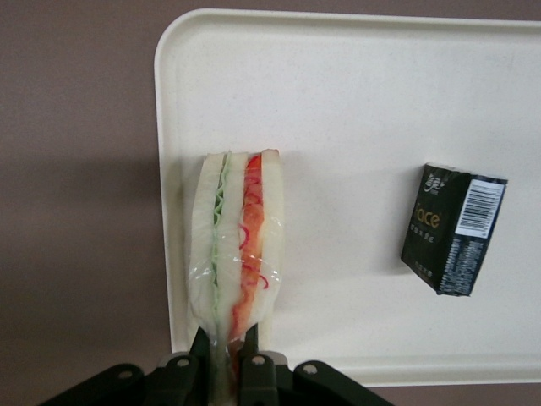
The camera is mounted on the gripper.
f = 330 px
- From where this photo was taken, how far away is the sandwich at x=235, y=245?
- 151 mm
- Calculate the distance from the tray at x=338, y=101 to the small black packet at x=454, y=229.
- 108 mm
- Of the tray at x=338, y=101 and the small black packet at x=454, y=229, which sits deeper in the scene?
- the tray
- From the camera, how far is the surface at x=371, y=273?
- 250 mm
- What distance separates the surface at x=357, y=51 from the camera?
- 213 mm
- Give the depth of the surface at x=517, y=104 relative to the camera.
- 226 mm
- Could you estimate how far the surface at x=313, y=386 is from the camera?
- 100 mm
